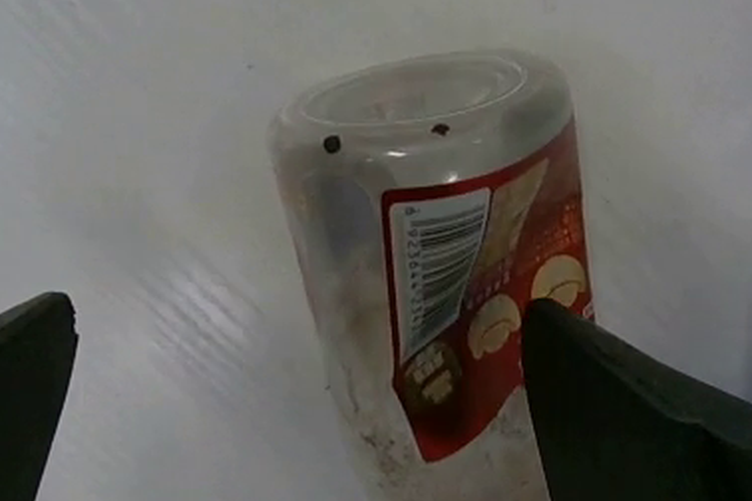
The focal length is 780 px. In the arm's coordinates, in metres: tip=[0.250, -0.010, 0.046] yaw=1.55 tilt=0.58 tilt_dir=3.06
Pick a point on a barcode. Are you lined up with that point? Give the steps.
Barcode: at (438, 267)
Spot straight below the gripper: (294, 249)
Error right in the picture: about 0.025 m
Error up in the picture: about 0.015 m, ignoring height (the point only appears below the landing spot because of the viewpoint)
Picture right, in the arm's axes = (cos(yaw), sin(yaw)) = (cos(1.55), sin(1.55)) = (0.021, 1.000)
Picture up, in the arm's axes = (-sin(yaw), cos(yaw)) = (-1.000, 0.021)
Move = error right * picture right + error up * picture up = 0.025 * (0.021, 1.000) + 0.015 * (-1.000, 0.021) = (-0.014, 0.025) m
Target = tip + move = (0.250, -0.010) + (-0.014, 0.025) = (0.236, 0.015) m
Length of the move = sqrt((-0.014)^2 + 0.025^2) = 0.029 m
Lined up (within 0.02 m)? 0.029 >= 0.02, so no
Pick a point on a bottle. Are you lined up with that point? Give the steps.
Bottle: at (450, 398)
Spot straight below the gripper: (294, 249)
Error right in the picture: about 0.029 m
Error up in the picture: about -0.012 m
Picture right, in the arm's axes = (cos(yaw), sin(yaw)) = (cos(1.55), sin(1.55)) = (0.021, 1.000)
Picture up, in the arm's axes = (-sin(yaw), cos(yaw)) = (-1.000, 0.021)
Move = error right * picture right + error up * picture up = 0.029 * (0.021, 1.000) + (-0.012) * (-1.000, 0.021) = (0.013, 0.029) m
Target = tip + move = (0.250, -0.010) + (0.013, 0.029) = (0.263, 0.019) m
Length of the move = sqrt(0.013^2 + 0.029^2) = 0.032 m
Lined up (within 0.02 m)? 0.032 >= 0.02, so no
